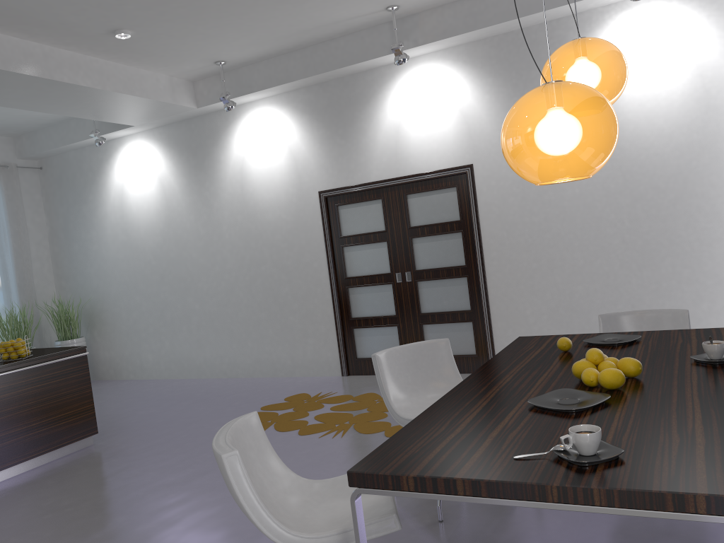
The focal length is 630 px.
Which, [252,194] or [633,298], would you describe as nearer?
[633,298]

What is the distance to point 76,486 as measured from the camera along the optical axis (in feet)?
14.2

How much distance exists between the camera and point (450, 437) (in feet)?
6.35

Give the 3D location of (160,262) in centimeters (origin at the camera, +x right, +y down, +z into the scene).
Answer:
(-258, -11, 806)

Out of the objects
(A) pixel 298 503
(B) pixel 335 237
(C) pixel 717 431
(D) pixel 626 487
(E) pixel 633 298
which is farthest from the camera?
(B) pixel 335 237

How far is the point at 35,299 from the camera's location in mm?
8684

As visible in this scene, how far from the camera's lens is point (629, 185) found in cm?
545

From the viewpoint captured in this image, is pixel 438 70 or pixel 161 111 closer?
pixel 438 70

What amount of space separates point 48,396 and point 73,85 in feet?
9.27

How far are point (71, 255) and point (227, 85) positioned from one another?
369 cm

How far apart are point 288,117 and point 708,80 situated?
161 inches

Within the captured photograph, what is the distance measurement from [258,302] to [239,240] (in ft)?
2.56

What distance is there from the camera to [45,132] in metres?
8.38

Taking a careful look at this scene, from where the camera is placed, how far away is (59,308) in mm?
8335

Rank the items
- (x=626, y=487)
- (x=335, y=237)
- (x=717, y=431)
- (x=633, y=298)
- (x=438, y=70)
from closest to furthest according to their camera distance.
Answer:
(x=626, y=487), (x=717, y=431), (x=633, y=298), (x=438, y=70), (x=335, y=237)

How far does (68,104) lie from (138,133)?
1.65 metres

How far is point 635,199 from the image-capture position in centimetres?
544

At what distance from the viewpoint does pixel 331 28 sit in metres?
5.99

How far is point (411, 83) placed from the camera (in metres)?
6.27

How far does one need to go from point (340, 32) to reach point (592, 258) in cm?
322

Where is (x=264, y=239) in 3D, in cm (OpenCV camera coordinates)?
(-114, -37, 728)

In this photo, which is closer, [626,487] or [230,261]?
[626,487]

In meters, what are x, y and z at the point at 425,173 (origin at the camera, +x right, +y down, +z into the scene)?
(0.63, -0.98, 6.29)
